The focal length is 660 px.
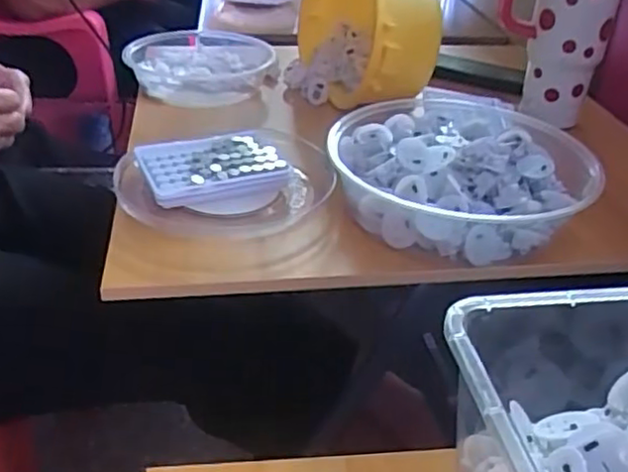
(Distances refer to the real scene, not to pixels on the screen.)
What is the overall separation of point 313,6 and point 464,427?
2.623 ft

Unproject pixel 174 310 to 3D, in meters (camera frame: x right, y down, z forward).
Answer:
(-0.143, 0.077, 0.678)

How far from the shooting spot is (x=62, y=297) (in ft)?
2.150

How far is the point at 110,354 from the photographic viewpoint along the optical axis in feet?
2.241

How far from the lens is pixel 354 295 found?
2.411 feet

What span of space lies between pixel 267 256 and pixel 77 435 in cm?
65.3

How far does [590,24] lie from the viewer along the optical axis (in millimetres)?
848

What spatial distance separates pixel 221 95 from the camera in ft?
2.864

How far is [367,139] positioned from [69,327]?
34.9cm

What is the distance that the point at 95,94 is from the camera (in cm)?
146.7

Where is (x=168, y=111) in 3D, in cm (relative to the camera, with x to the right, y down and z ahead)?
(-18.6, -15.9, 84.2)

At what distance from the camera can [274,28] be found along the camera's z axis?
1547 millimetres

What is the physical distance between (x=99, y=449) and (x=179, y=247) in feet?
2.037

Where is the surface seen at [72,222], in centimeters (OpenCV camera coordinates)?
(-30.6, -1.7, 83.5)

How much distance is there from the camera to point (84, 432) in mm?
1026

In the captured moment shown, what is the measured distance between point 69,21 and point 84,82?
0.131m

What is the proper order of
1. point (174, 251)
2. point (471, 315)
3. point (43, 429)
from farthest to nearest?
point (43, 429) → point (174, 251) → point (471, 315)

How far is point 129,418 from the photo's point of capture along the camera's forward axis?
1025 millimetres

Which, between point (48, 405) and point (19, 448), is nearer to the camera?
point (48, 405)

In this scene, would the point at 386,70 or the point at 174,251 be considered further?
the point at 386,70

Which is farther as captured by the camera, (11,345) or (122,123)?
(122,123)

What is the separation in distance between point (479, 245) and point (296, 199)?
177 mm

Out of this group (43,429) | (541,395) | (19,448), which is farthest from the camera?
(43,429)
